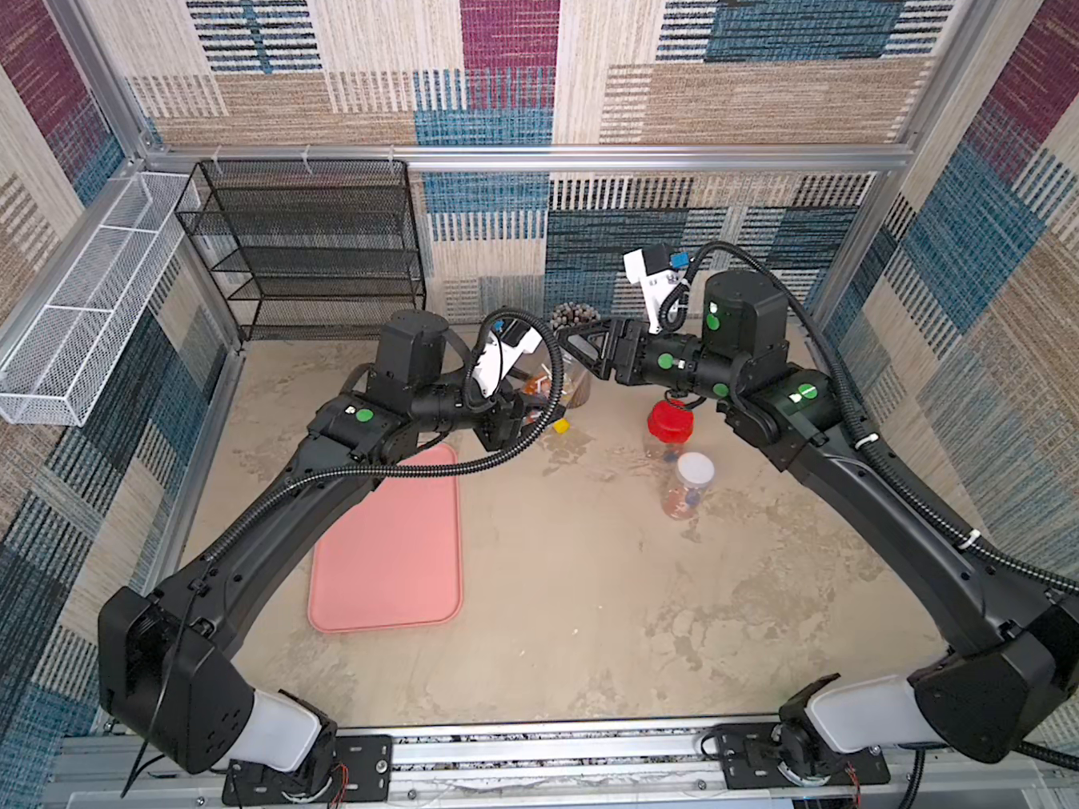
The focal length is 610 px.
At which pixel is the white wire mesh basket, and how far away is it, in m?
(56, 378), 0.713 m
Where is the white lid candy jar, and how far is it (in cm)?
(683, 502), 93.8 cm
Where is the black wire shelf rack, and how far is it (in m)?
(292, 246), 1.115 m
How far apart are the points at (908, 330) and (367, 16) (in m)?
0.956
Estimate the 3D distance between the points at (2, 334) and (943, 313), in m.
1.250
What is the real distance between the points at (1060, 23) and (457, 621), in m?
1.057
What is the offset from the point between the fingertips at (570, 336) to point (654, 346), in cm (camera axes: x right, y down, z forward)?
7.6, 1.6, -7.9
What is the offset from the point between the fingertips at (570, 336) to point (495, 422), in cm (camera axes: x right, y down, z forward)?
-8.4, 9.4, -5.2
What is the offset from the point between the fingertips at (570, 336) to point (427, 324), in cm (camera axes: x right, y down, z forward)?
-15.0, -0.3, -10.1
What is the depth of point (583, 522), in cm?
96.1
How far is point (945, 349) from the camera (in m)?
0.917
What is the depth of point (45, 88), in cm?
76.8
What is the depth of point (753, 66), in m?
0.880
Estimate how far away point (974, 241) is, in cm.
84.6
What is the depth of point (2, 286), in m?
0.700
